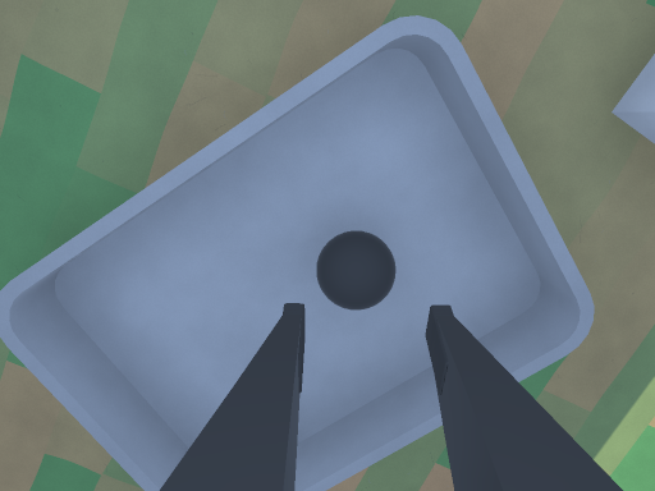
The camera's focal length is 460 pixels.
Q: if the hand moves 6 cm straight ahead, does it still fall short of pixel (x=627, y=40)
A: yes
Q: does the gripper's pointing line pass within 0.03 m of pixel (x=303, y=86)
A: no
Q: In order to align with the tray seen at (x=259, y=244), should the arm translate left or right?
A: I'd say left.
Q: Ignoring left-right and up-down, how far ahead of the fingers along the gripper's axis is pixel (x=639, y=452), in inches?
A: 2.0 in ahead.
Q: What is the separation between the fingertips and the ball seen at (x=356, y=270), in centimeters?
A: roughly 5.0 cm
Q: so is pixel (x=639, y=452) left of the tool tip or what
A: no
